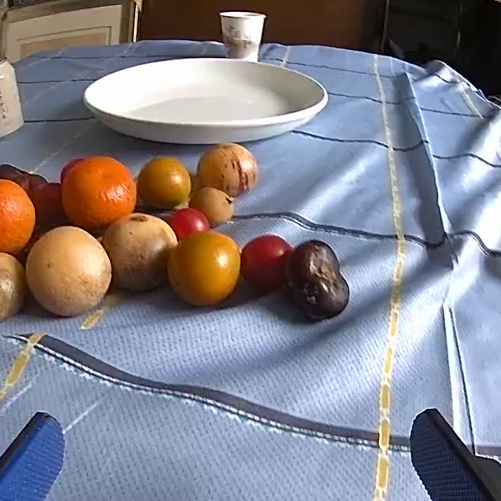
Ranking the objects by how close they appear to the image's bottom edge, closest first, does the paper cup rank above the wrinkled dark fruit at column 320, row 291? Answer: no
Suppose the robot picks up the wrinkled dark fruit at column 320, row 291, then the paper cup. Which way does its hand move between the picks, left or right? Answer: left
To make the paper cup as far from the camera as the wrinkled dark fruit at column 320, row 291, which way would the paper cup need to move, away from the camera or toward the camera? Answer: toward the camera
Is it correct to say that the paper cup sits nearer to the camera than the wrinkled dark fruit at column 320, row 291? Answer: no
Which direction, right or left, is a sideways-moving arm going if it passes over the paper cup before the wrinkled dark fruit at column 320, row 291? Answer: right
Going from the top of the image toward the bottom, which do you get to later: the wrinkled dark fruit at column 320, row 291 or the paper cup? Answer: the wrinkled dark fruit
